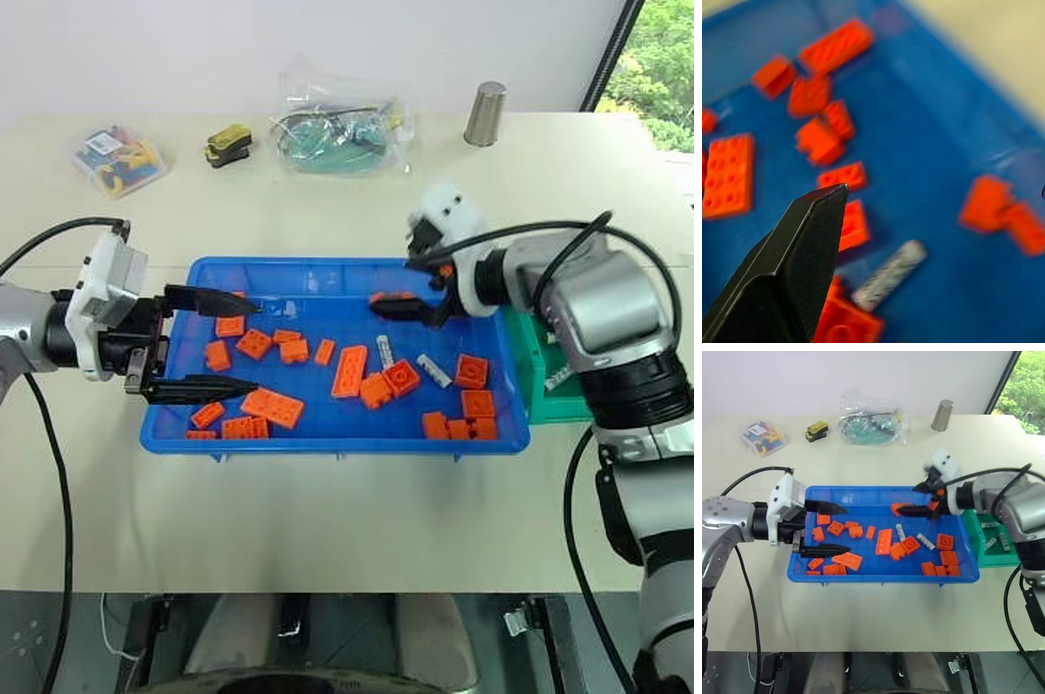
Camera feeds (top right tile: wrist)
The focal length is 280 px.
I'm about to grab the battery at (889, 273). How wide is it? Tell me briefly. Roughly 0.014 metres.
Report the longest visible dimension of the battery at (889, 273). Tell me briefly. It's about 0.048 metres long.
